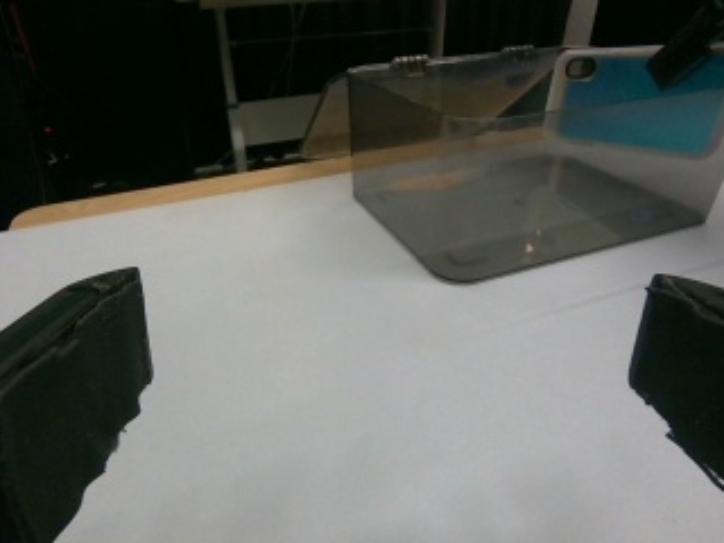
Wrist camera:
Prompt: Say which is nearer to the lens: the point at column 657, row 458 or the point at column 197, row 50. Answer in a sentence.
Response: The point at column 657, row 458 is closest.

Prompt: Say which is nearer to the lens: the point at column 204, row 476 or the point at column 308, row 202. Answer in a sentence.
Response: The point at column 204, row 476 is closest.

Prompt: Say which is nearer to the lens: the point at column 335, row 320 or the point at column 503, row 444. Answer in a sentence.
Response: The point at column 503, row 444 is closest.

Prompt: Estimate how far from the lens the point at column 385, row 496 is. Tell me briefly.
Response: 18.1 cm.

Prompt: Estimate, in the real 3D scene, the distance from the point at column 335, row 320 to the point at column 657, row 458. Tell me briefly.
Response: Around 15.7 cm, point to point.

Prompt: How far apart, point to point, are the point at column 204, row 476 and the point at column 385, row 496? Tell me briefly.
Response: 7.0 cm

